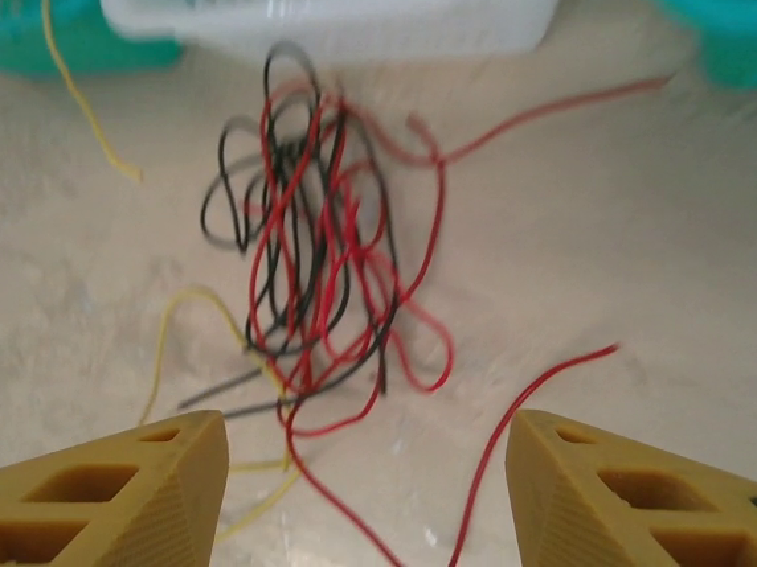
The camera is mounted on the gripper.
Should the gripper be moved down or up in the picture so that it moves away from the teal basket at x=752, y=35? down
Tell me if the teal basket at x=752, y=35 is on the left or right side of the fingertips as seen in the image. right
